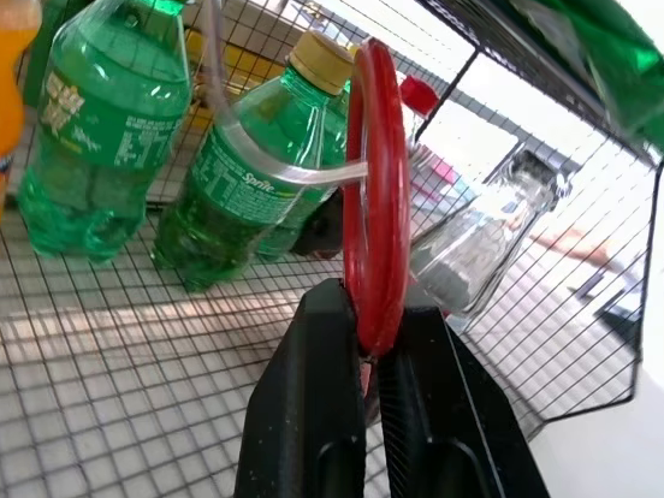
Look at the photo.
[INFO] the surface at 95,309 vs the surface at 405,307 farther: The surface at 95,309
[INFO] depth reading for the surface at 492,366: 44.6 cm
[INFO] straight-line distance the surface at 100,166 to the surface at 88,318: 7.7 cm
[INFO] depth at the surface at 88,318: 23.5 cm
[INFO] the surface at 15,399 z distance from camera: 18.7 cm
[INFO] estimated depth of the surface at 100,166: 21.7 cm
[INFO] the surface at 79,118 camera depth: 20.2 cm
